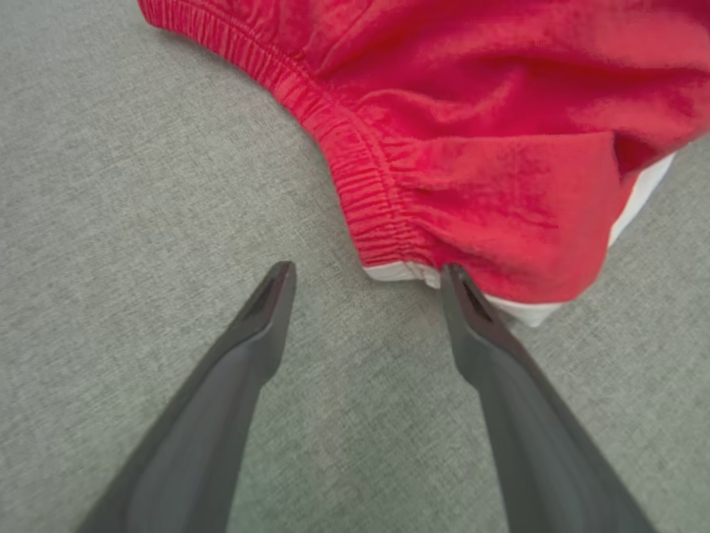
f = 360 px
Input: Which one is less deep in the scene, the spot at [386, 229] or the spot at [171, 70]?
A) the spot at [171, 70]
B) the spot at [386, 229]
Output: B)
Input: Under 7 inches from the camera, the spot at [190, 222]?
A) No
B) Yes
Output: B)
Input: From this vantage point, how far off is the spot at [643, 36]?
A) 3.9 inches
B) 1.8 inches
C) 0.8 inches
D) 8.4 inches
Output: A)
Input: The spot at [4, 87] vs the spot at [555, 126]: is the first one nearer the camera?
A) Yes
B) No
Output: B)
Input: How much is the distance from the spot at [646, 198] to the spot at [190, 222]?
A) 4.6 inches
B) 2.9 inches
C) 7.1 inches
Output: C)
Input: What's the z-distance of the spot at [646, 198] from the camera?
A) 5.7 inches
B) 9.2 inches
Output: A)
